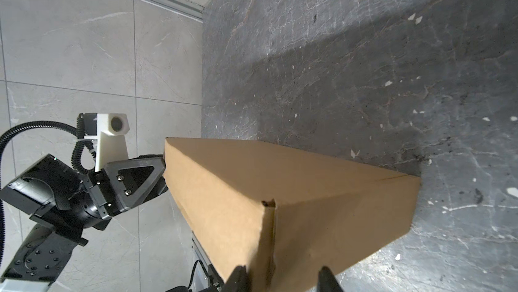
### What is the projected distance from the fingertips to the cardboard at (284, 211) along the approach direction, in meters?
0.006 m

